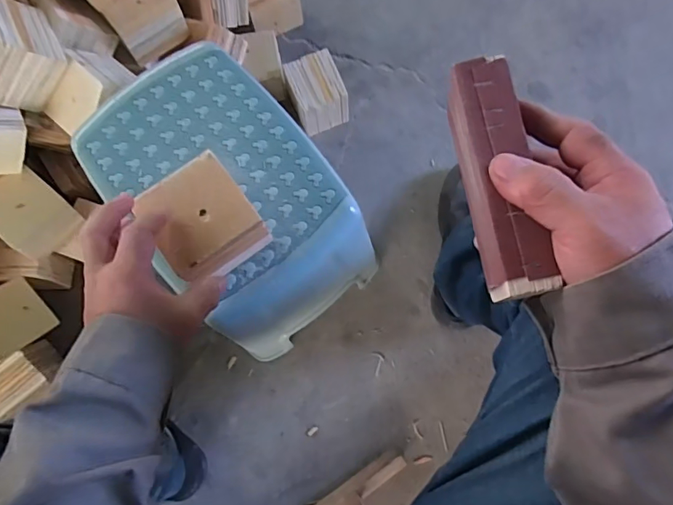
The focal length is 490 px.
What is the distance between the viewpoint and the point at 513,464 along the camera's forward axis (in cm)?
34.7

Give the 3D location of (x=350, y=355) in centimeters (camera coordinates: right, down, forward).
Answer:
(2.3, 17.0, 79.7)

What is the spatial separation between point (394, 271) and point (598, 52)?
0.575 m

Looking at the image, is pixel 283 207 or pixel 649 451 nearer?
pixel 649 451

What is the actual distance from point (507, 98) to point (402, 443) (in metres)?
0.613

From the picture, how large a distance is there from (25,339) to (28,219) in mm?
183

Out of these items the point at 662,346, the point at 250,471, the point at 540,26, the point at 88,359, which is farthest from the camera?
the point at 540,26

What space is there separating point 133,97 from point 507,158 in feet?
1.559

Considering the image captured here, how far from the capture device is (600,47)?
0.899 metres

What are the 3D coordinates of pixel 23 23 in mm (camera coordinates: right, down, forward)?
(-398, -291, 633)

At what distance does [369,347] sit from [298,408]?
0.492 ft

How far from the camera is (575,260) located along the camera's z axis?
0.258 metres

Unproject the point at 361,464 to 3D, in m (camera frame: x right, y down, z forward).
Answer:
(0.039, 0.335, 0.764)

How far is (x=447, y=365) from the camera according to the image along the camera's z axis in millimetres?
785

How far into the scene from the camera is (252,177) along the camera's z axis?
0.550 m

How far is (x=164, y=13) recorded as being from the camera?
0.721 meters

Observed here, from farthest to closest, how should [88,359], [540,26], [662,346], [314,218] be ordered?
[540,26]
[314,218]
[88,359]
[662,346]

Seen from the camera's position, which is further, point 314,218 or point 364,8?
point 364,8

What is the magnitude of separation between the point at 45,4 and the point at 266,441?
0.710 metres

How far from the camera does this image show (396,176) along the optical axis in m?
0.863

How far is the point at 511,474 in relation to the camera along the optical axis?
34.6 cm

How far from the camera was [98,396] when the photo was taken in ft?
1.121

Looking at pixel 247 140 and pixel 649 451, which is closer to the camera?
pixel 649 451
